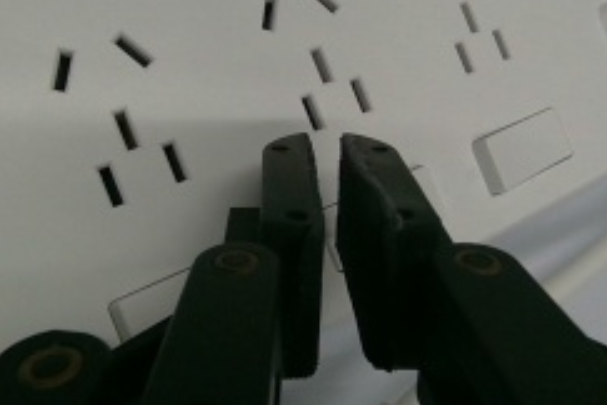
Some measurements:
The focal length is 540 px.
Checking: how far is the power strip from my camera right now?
Approx. 98mm.
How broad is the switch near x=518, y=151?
Approx. 14mm.
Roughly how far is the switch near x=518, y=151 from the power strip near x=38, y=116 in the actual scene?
Approx. 107mm.
